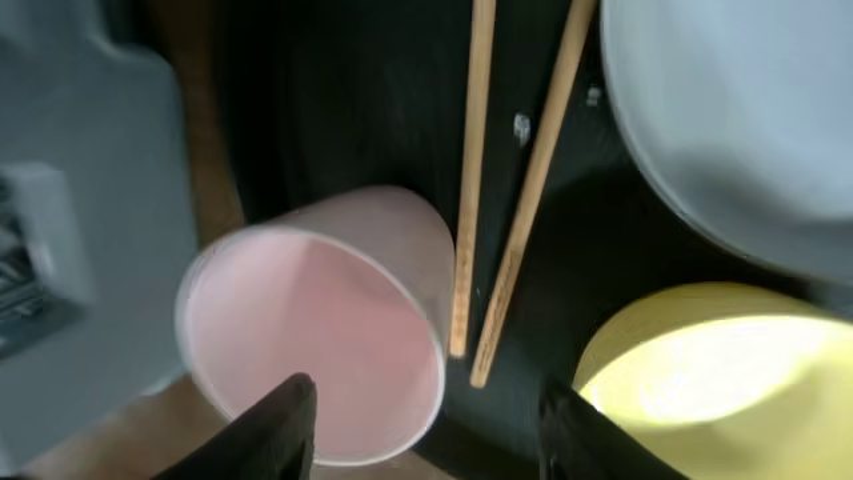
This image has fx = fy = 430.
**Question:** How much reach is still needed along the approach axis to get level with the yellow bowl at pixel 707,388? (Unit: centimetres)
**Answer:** Approx. 6.9 cm.

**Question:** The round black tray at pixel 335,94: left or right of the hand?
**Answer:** Left, as far as I can tell.

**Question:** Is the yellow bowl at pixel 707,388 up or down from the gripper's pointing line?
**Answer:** Shift down.

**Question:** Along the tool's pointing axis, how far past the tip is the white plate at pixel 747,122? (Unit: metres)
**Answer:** Around 0.077 m to go.

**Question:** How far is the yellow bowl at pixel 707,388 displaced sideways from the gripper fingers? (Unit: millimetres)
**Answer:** 121 mm right, roughly.

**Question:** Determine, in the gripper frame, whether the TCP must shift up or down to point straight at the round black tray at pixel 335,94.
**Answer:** It's up.

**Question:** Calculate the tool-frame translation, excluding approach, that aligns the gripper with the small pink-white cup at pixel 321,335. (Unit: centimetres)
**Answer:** Shift 3.6 cm left and 2.3 cm down.

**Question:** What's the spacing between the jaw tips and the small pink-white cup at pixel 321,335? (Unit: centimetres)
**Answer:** Roughly 6.7 cm.

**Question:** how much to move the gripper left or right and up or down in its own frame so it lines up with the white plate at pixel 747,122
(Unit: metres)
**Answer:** It's 0.109 m right and 0.047 m up in the gripper's frame.

